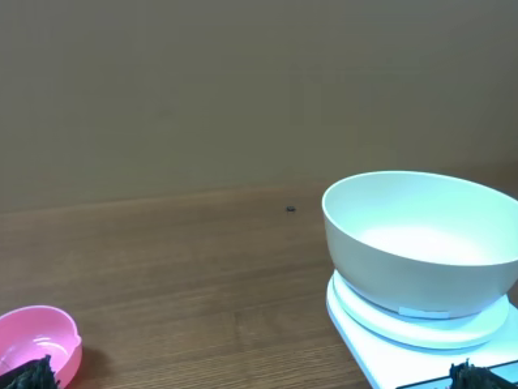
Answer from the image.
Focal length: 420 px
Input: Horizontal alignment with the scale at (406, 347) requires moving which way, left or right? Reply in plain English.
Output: To bring the tool in line with the scale at (406, 347), nudge it right.
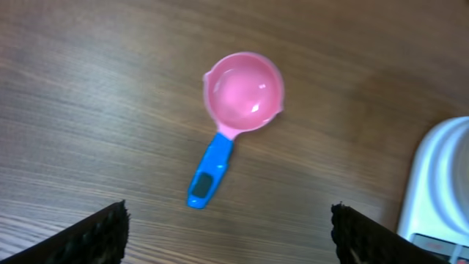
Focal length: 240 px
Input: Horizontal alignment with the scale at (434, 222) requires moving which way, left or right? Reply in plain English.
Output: To bring the tool in line with the scale at (434, 222), nudge it right.
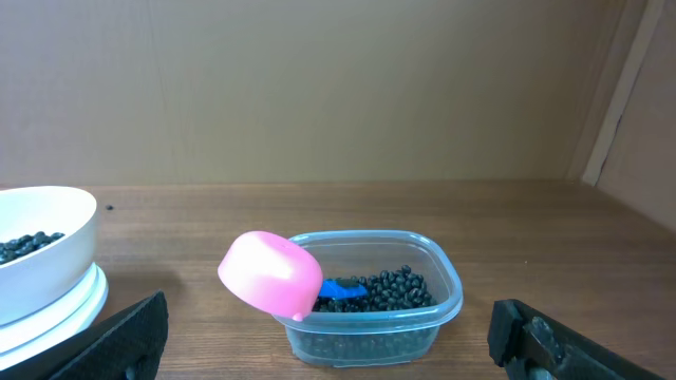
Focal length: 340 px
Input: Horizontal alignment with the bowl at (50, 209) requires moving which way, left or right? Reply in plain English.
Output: To bring the tool in line with the bowl at (50, 209), nudge it left.
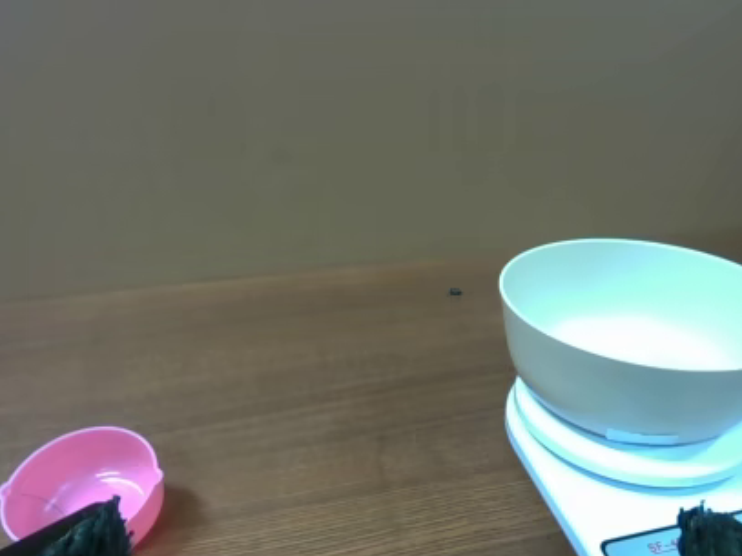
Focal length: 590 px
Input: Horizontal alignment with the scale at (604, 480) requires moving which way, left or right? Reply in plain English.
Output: To bring the tool in line with the scale at (604, 480), nudge it right.
